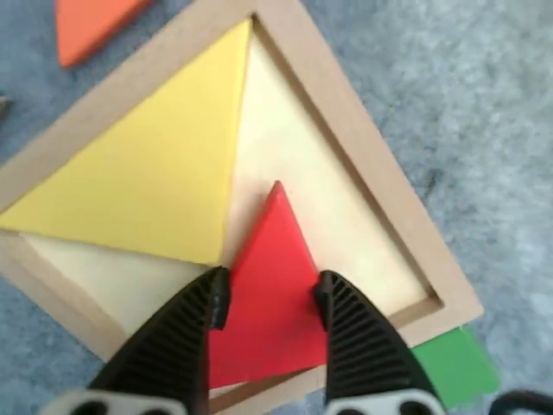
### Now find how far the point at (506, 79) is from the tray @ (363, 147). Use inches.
About 1.7 in.

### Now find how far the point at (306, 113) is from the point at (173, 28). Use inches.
About 1.5 in.

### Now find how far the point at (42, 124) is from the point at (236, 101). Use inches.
About 2.3 in.

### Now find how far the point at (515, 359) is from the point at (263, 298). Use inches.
About 3.9 in.

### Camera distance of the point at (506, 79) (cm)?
About 10.3 cm.

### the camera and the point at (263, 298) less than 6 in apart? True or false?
True.

